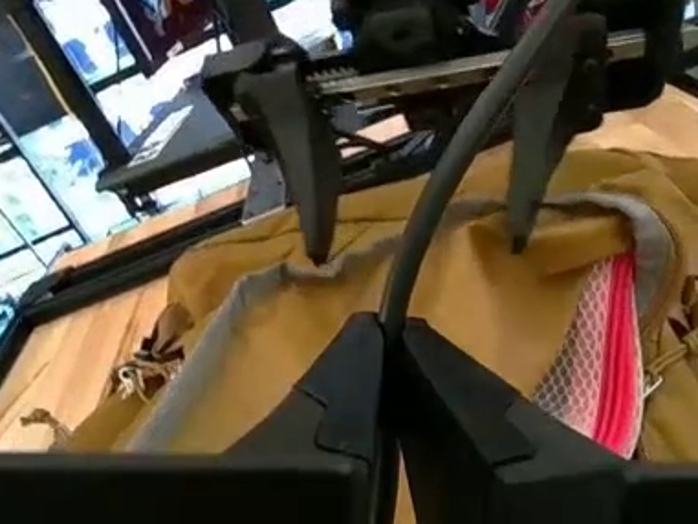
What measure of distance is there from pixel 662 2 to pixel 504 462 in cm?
21.4

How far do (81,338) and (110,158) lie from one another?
0.669 meters

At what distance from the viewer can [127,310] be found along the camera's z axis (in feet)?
2.088

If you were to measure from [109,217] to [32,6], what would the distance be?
248.5 centimetres

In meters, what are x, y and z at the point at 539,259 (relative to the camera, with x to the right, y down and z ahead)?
(0.080, -0.001, 0.252)

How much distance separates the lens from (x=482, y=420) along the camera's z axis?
0.067 metres

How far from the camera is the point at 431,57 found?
0.787 ft

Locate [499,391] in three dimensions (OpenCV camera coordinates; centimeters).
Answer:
(1.9, 1.6, 7.5)

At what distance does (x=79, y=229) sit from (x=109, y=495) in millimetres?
3674

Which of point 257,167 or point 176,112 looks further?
point 176,112

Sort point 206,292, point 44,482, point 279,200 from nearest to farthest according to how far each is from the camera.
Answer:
point 44,482 < point 206,292 < point 279,200

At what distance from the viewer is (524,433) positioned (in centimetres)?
6.5

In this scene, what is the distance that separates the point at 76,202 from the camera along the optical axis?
10.780 feet

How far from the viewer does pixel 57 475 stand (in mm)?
34

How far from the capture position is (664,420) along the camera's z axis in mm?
238

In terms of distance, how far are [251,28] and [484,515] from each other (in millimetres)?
571

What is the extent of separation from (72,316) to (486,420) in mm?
699

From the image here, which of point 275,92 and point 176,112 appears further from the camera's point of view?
point 176,112

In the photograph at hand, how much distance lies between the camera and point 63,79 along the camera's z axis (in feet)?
3.588

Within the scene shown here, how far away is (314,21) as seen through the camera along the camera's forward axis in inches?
113.77

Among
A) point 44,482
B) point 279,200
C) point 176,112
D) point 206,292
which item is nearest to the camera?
point 44,482

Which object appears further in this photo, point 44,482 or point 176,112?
point 176,112

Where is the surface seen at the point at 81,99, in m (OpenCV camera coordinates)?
(-0.519, -0.314, 1.122)
